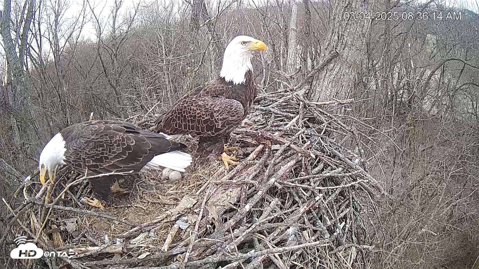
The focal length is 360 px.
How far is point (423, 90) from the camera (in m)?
2.580
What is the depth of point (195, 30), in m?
1.946
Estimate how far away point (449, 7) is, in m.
2.282
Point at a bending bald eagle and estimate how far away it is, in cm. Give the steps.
Position in the image: (109, 151)
Edge pixels: (41, 154), (188, 154)
Apparent size = 188 − 41 = 147 px
Real size ≈ 74.0 cm
Distance from the camera = focal length × real size / apparent size = 360 × 74.0 / 147 = 181.2 cm
